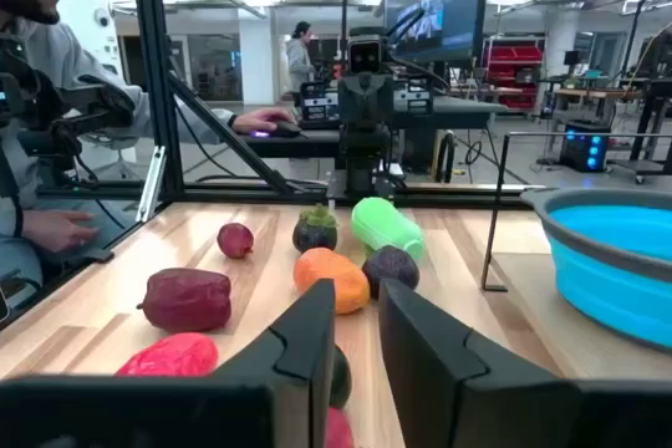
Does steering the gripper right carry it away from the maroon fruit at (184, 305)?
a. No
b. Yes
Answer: b
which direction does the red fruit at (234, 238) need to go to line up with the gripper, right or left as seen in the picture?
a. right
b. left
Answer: a
